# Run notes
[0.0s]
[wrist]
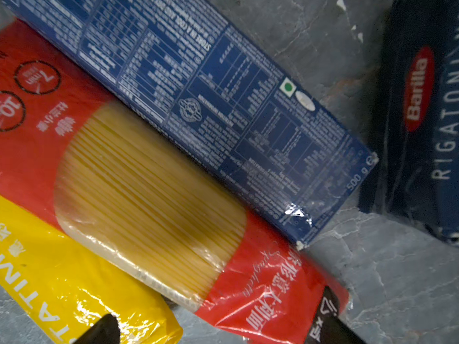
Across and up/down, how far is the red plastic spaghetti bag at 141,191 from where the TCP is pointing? left: 0.05 m; up: 0.03 m
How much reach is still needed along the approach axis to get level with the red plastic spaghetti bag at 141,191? 0.06 m
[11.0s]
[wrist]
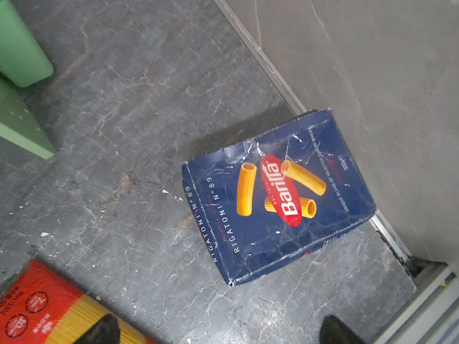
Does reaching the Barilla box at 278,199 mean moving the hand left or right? right
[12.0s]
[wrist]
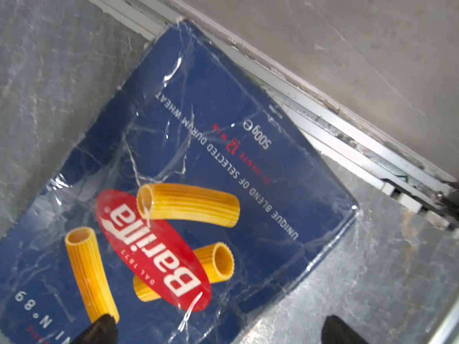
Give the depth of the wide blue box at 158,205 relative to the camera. 0.13 m
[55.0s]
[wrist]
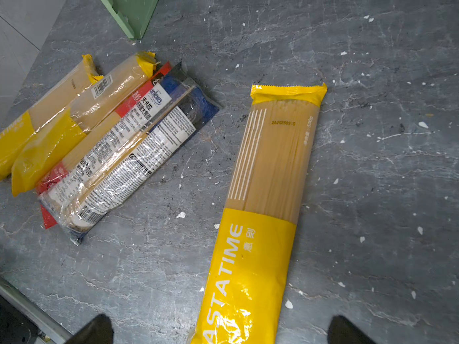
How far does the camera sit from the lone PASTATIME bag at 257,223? 0.23 m
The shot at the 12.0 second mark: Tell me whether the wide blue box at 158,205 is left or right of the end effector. left
